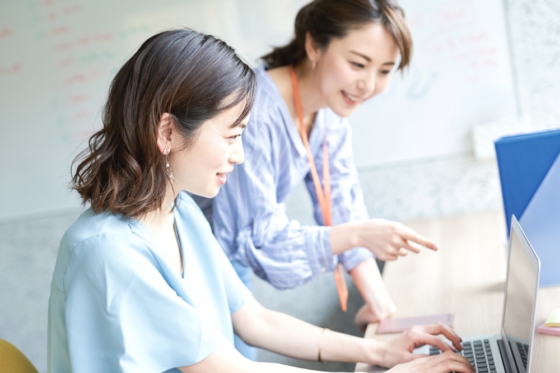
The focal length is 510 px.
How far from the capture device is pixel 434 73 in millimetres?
1979

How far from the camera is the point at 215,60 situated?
0.77 meters

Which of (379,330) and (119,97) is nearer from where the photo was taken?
(119,97)

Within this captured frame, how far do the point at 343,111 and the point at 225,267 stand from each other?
0.52 m

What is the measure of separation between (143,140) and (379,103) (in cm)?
143

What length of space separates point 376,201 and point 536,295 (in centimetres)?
149

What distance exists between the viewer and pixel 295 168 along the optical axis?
136 centimetres

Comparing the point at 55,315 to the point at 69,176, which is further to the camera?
the point at 69,176

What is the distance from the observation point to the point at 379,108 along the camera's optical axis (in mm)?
2041

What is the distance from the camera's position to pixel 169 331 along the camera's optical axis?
72 cm

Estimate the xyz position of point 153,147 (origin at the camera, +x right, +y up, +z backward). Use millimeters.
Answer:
(-188, 58, -762)

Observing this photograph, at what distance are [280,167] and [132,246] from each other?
2.10ft

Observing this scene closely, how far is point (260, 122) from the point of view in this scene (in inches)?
47.4

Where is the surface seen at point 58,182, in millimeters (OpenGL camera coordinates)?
(-1000, 19, -2318)

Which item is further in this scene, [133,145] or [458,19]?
[458,19]

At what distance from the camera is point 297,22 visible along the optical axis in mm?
1357

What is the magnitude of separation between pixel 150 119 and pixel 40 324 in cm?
209

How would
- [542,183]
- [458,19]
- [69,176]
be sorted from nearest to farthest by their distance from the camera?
[542,183] → [458,19] → [69,176]

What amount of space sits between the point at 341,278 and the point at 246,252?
0.44 metres

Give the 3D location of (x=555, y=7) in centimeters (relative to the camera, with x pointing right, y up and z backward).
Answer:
(99, 64, -185)

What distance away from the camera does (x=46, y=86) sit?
2.26 metres

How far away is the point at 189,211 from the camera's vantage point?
99 cm

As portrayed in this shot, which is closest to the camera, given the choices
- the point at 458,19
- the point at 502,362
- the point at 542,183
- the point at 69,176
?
the point at 502,362
